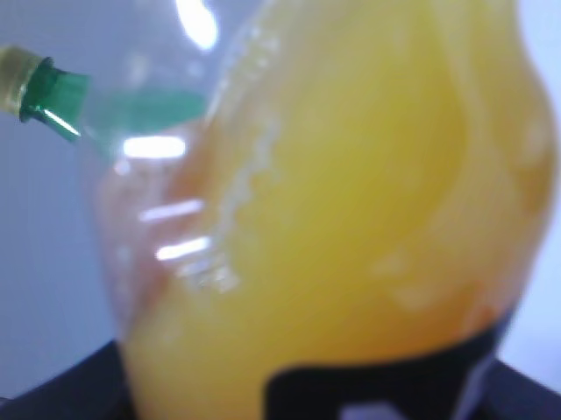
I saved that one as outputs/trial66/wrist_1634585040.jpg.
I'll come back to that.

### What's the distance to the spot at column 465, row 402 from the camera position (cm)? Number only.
6.7

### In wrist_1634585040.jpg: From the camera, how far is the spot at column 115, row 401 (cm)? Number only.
6.5

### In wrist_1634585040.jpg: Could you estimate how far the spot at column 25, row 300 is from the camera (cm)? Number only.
33.2

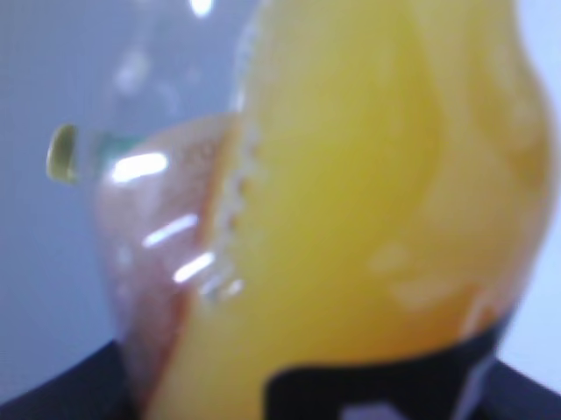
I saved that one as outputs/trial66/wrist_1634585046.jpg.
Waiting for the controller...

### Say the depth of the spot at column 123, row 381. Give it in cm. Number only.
7.1

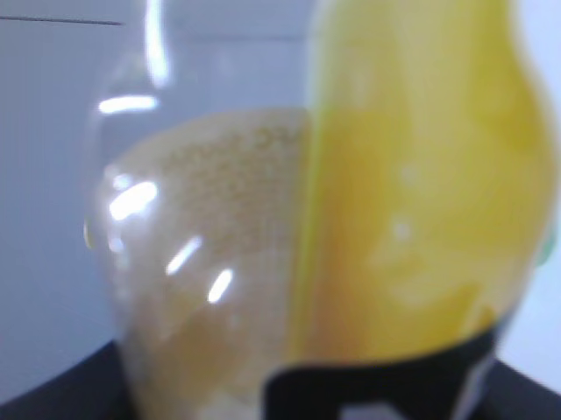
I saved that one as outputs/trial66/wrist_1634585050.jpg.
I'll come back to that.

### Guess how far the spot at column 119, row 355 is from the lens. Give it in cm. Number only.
8.2

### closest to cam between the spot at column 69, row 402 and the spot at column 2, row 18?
spot at column 69, row 402

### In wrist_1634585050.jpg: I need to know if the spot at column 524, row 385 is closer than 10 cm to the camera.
yep

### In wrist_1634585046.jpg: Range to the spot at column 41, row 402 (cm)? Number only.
6.4

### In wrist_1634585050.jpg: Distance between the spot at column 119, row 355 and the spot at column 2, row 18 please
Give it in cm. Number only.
28.5

